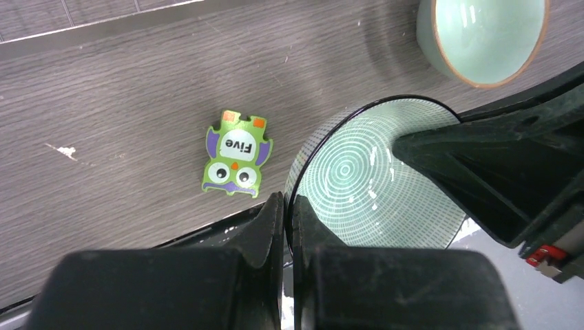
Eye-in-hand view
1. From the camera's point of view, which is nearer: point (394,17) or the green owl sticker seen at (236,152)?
The green owl sticker seen at (236,152), it seems.
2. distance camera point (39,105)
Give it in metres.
Around 0.217 metres.
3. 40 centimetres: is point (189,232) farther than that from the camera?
No
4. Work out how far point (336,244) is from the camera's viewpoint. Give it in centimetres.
8.4 centimetres, roughly.
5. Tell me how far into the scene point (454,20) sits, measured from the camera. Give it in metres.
Somewhere near 0.280 metres.
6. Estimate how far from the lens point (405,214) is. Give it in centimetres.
About 18.5 centimetres.
